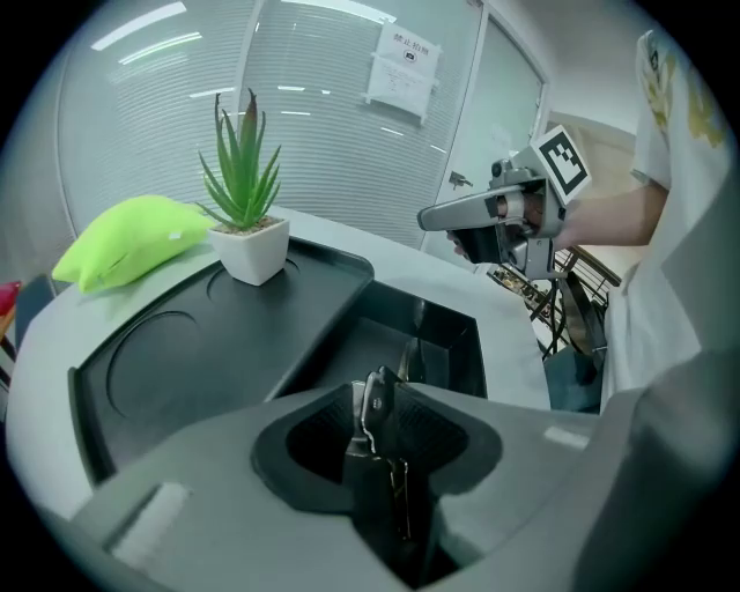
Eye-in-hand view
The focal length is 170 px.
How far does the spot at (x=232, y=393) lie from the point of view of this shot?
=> 0.066 metres.
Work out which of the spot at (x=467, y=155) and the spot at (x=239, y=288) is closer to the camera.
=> The spot at (x=239, y=288).
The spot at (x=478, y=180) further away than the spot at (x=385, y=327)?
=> Yes.
